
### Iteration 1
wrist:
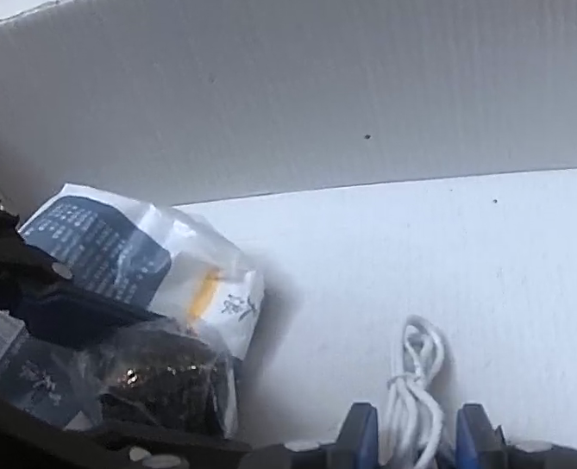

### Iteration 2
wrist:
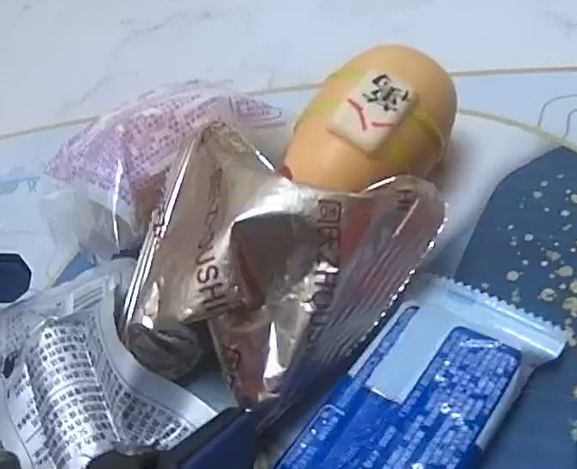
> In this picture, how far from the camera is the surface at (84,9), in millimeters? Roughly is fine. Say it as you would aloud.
four hundred thirty millimetres
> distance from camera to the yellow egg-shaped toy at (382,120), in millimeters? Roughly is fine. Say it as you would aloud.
one hundred ninety-five millimetres
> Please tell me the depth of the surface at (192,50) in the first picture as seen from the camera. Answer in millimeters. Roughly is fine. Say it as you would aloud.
two hundred twenty-four millimetres
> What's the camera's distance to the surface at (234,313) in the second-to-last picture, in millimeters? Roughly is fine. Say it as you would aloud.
two hundred seventeen millimetres
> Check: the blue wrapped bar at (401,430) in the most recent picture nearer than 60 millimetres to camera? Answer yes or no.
no
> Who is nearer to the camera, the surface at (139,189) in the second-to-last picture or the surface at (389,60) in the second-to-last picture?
the surface at (389,60) in the second-to-last picture
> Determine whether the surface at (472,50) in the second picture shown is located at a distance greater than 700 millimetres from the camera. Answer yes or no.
no
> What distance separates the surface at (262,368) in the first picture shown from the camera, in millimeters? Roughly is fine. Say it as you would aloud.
two hundred twenty-four millimetres
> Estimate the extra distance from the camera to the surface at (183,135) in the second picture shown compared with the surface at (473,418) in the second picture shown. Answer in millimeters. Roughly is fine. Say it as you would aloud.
sixty-six millimetres
